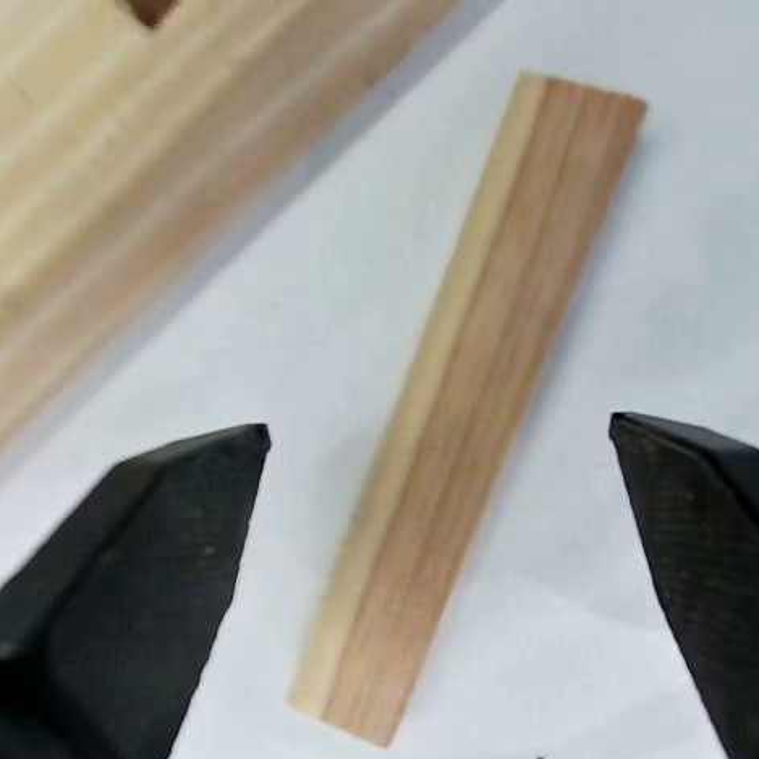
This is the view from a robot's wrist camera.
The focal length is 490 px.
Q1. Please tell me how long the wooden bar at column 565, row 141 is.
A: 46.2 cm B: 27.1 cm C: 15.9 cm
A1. C

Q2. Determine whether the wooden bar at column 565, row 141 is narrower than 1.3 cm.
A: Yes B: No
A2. B

